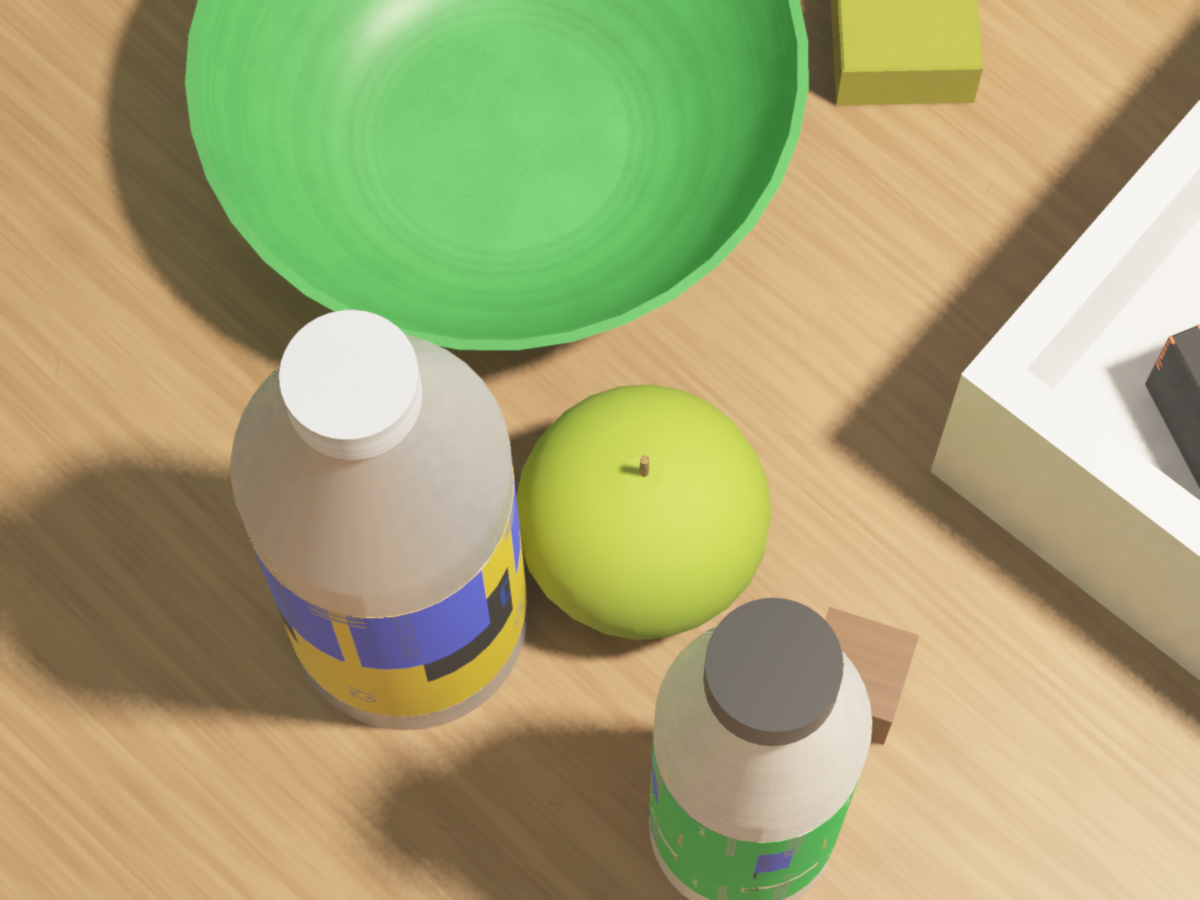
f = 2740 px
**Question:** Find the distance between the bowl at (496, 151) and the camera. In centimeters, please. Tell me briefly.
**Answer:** 80.7 centimeters.

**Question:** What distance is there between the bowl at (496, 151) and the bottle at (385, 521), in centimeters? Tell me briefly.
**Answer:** Roughly 21.7 centimeters in a straight line.

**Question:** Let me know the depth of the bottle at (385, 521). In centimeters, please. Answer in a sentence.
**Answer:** I'd estimate 61.8 centimeters.

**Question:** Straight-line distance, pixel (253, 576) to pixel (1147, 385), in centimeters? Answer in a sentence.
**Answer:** My estimate is 25.9 centimeters.

